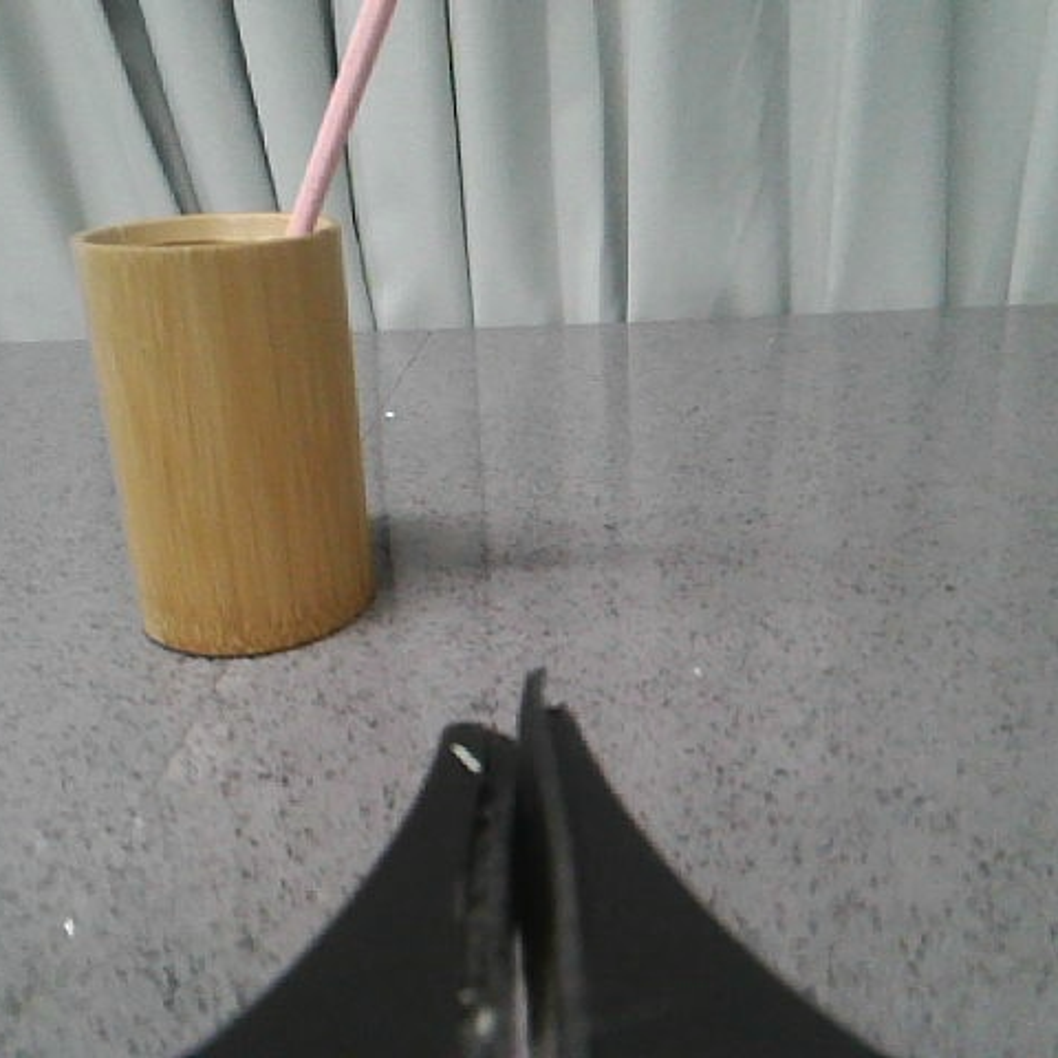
The real width of the tall yellow-brown bamboo holder @ (217, 314) is roughly 7.7 cm.
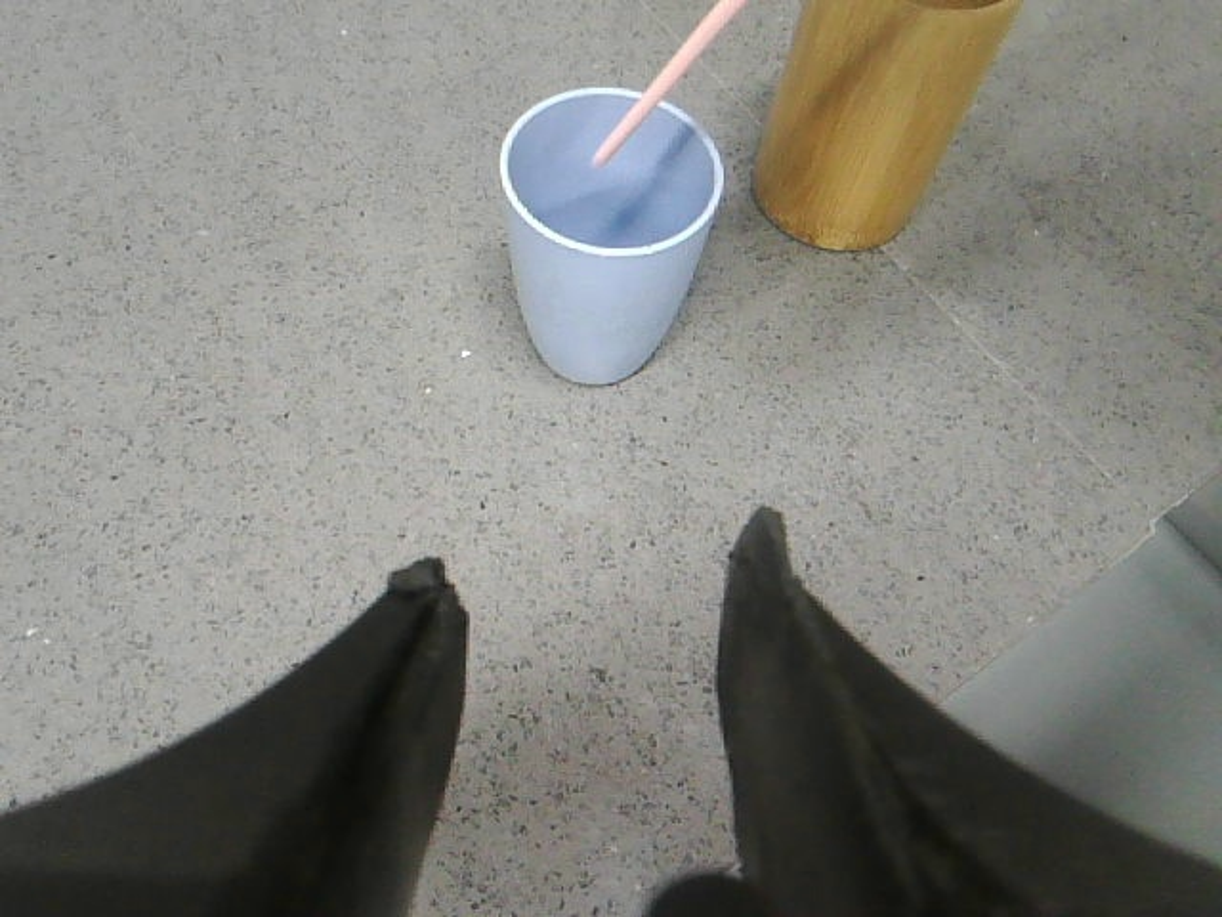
The real width of the matte pale blue cup @ (600, 287) is roughly 7.1 cm.
